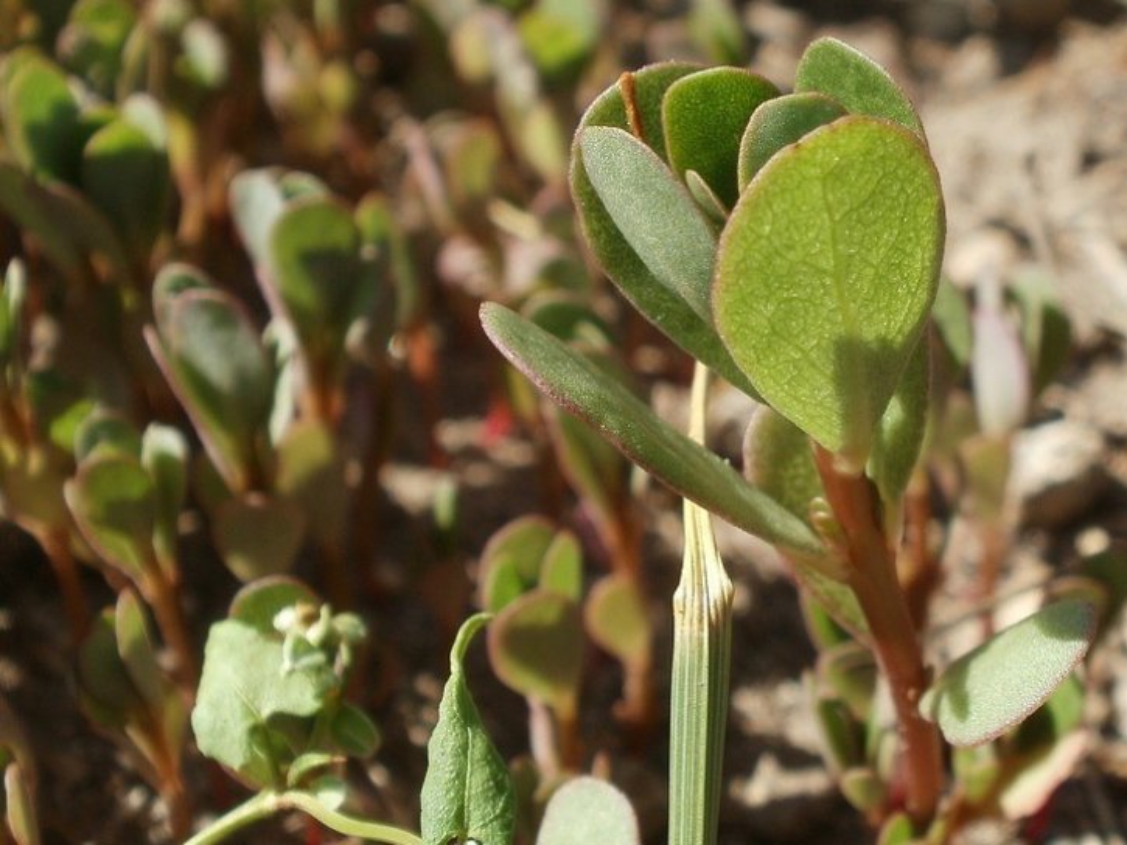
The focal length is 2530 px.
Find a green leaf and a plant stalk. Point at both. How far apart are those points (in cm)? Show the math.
Green leaf: pixel (833, 275), depth ~ 11.2 cm
Plant stalk: pixel (888, 629), depth ~ 13.0 cm
Gap across the image ~ 1.8 cm
Depth gap = 13.0 - 11.2 = 1.8 cm
Distance = sqrt(gap across the image**2 + depth gap**2) = sqrt(1.8**2 + 1.8**2) = 2.5 cm
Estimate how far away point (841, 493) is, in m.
0.125
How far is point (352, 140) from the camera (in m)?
0.196
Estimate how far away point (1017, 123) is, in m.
0.222
